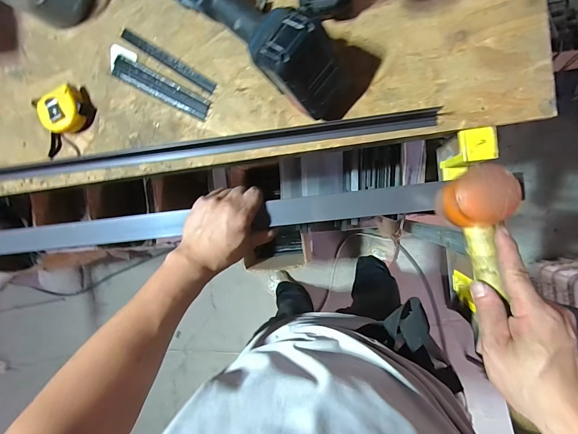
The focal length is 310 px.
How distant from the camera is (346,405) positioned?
0.260 metres

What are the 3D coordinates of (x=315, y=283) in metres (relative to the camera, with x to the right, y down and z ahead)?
(0.118, 0.293, 1.375)

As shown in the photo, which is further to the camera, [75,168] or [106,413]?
[75,168]

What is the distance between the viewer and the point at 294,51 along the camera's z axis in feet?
1.108

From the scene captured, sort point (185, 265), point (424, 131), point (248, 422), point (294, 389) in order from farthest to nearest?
point (424, 131), point (185, 265), point (294, 389), point (248, 422)

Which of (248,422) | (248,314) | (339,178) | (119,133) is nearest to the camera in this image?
(248,422)

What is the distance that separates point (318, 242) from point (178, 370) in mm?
924

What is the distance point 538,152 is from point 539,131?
8.3 cm

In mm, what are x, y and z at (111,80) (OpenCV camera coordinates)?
(-278, -215, 493)

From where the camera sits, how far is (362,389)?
27.8 centimetres

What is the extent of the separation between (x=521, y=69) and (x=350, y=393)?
446 millimetres

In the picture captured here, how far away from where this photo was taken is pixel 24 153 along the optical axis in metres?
0.529

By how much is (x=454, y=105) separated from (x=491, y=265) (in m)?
0.228

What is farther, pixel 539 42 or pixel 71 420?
pixel 539 42

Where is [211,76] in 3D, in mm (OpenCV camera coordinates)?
(-117, -211, 472)

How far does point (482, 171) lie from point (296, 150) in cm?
24.8

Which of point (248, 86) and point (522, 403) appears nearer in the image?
point (522, 403)

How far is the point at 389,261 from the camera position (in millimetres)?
1279

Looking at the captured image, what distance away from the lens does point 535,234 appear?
1.276 meters

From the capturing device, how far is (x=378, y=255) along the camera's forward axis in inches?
50.00

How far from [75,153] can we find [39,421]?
39.7cm

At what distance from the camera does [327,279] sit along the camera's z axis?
1.373 metres

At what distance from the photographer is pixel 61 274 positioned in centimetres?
150.4
